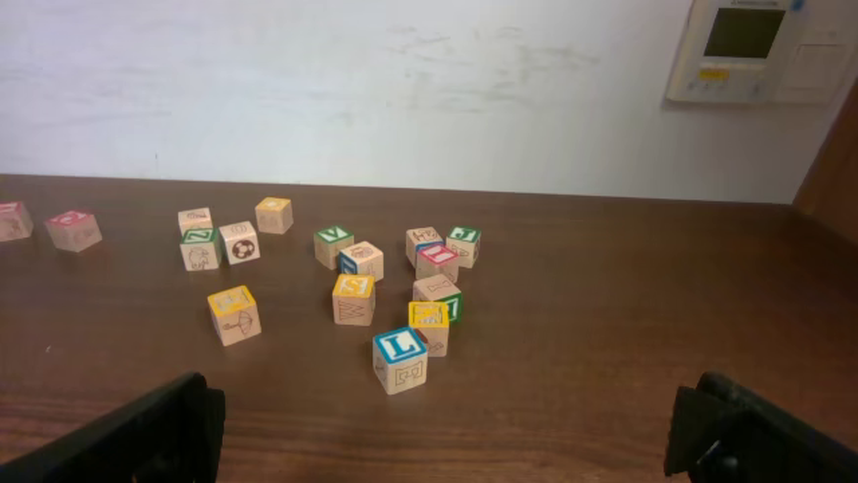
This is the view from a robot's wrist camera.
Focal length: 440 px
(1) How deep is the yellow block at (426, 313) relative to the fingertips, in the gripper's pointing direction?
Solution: The yellow block at (426, 313) is 21.2 centimetres ahead.
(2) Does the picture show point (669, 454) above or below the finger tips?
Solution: In the picture, point (669, 454) is below the finger tips.
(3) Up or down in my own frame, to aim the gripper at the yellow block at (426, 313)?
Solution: It's down.
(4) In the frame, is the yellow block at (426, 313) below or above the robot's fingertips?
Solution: The yellow block at (426, 313) appears above the robot's fingertips in the frame.
